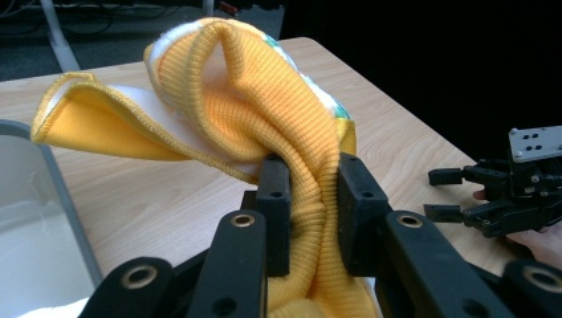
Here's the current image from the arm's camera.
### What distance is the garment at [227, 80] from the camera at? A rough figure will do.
4 inches

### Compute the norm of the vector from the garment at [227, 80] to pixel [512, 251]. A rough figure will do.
17 inches

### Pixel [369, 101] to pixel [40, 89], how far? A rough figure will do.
19 inches

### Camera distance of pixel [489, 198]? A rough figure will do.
14 inches

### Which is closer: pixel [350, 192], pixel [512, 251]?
pixel [350, 192]

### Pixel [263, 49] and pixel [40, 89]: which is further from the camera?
pixel [40, 89]

